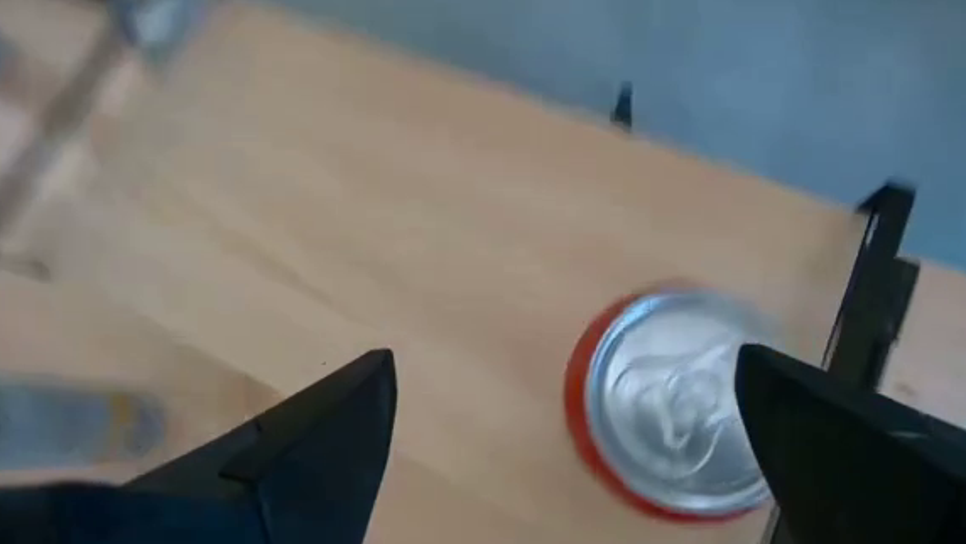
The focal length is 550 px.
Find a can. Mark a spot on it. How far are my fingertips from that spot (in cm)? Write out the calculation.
Where the fingertips would meet: pixel (564, 380), depth ≈ 10.9 cm
Can: pixel (659, 436), depth ≈ 24.5 cm
Forward = object depth - fingertip depth = 24.5 - 10.9 = 13.6 cm
Right of the fingertips ≈ 5.5 cm
Down from the fingertips ≈ 4.8 cm
Distance = √(forward² + right² + down²) = √(13.6² + 5.5² + 4.8²) = 15.4 cm
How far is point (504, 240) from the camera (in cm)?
27.8
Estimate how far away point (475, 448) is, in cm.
25.4
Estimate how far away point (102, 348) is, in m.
0.444
